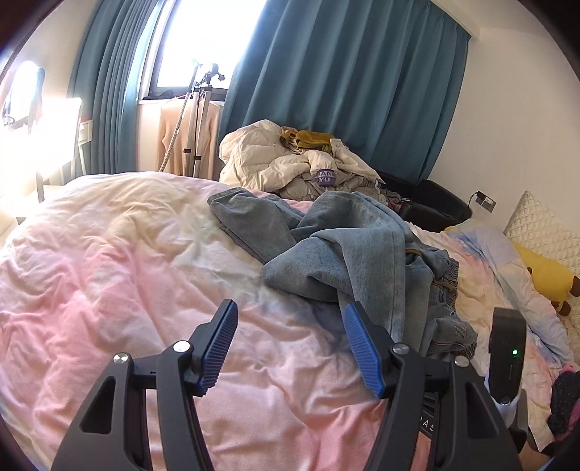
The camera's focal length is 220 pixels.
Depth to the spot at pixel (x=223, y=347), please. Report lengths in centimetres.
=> 9.5 centimetres.
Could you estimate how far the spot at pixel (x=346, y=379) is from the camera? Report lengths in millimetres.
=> It's about 229 millimetres away.
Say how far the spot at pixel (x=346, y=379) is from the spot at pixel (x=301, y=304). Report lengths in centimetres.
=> Looks like 13.1 centimetres.
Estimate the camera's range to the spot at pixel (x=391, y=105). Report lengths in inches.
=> I'd estimate 49.6 inches.
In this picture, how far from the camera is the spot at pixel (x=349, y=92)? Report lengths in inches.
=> About 47.4 inches from the camera.
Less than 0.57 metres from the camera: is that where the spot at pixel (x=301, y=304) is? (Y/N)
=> Y
